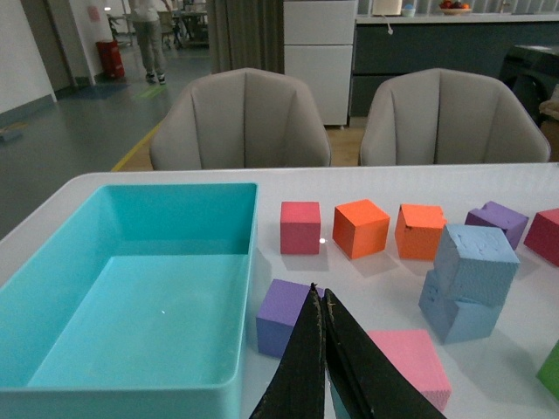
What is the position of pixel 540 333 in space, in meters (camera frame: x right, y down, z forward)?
(0.301, 0.138, 0.399)

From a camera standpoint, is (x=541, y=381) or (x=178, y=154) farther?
(x=178, y=154)

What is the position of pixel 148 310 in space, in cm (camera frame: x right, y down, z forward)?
(-16.6, 12.1, 43.9)

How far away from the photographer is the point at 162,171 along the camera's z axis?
0.80 meters

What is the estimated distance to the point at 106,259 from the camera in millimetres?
512

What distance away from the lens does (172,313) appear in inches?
17.10

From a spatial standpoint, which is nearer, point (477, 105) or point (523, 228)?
point (523, 228)

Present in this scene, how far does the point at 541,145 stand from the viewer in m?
0.86

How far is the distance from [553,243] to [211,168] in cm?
76.9

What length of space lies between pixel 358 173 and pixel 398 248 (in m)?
0.29

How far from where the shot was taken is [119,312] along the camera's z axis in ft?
1.43

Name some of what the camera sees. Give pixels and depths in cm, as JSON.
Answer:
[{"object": "purple cube", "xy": [286, 315], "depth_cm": 34.6}]

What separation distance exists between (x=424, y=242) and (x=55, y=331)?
0.48 meters

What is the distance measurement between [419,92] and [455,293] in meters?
0.76

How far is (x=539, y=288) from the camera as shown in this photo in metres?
0.46

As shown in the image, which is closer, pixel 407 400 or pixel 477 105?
pixel 407 400

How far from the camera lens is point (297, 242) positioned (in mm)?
515

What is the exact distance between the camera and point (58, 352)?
0.39 metres
